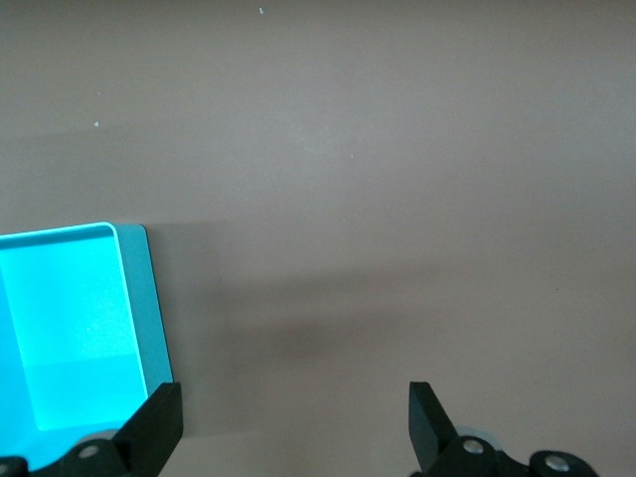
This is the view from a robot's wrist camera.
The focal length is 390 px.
Could you estimate how far point (535, 46) is from the camera (mm)? Use a full sentence.
Point (535, 46) has a depth from the camera of 534 millimetres.
Point (332, 79) to point (37, 454), how far (mm)? Use a full sentence.
The real-world distance between point (332, 79) and point (37, 454) is approximately 685 millimetres.
Looking at this photo, what's the depth of point (332, 79) (mm)? Use a full sentence.
As far as I can tell, point (332, 79) is 536 millimetres from the camera.
Give me the range from the camera to point (37, 454). Measure in mm. Use a full sentence.
The depth of point (37, 454) is 555 millimetres.
Work out how far point (506, 343) is from the camera's viewpoint. Measure in mm. Use a full sentence.
Point (506, 343) appears at a camera distance of 596 millimetres.
